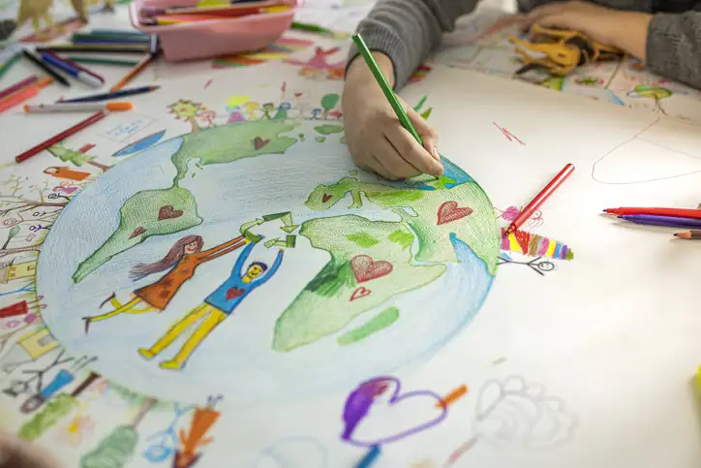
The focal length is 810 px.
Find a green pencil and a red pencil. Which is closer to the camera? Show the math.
Green pencil: at (385, 87), depth ≈ 85.8 cm
Red pencil: at (60, 137), depth ≈ 96.8 cm
Compare the depths: 85.8 < 96.8
Answer: green pencil
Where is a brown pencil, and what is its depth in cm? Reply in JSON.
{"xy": [133, 73], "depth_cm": 109.9}
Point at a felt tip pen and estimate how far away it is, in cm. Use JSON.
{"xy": [77, 108], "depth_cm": 102.4}
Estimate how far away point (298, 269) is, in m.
0.775
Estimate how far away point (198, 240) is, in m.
0.812
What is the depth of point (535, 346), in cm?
70.6
